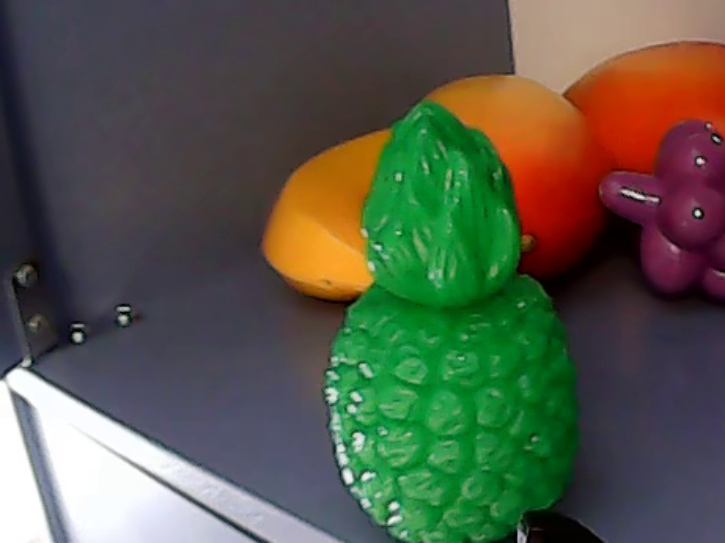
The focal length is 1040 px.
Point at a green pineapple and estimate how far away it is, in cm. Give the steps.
Location: (450, 376)
Endpoints: (331, 352), (551, 302)
Span in the image = √((551 − 331)² + (352 − 302)²) = 226 px
Real span ≈ 3.6 cm
Depth = focal length × real span / span in the image = 1040 × 3.6 / 226 = 16.6 cm
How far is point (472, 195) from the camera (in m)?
0.145
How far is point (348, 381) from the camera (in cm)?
16.3
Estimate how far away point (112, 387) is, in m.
0.275
